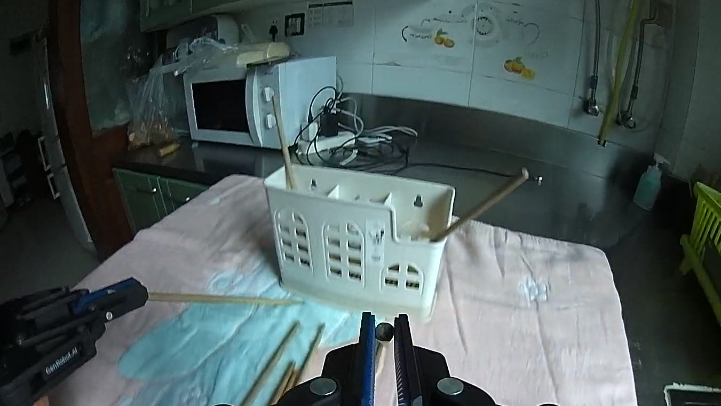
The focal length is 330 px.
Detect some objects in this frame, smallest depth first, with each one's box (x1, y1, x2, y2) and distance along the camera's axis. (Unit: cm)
- soap dispenser bottle: [633, 154, 668, 211], 67.9 cm
- clear plastic bag: [174, 37, 242, 75], 79.5 cm
- white microwave: [184, 57, 336, 149], 84.4 cm
- green kitchen cabinet: [159, 177, 208, 212], 86.0 cm
- clear plastic bag: [128, 60, 183, 147], 95.7 cm
- green kitchen cabinet: [114, 169, 167, 233], 96.7 cm

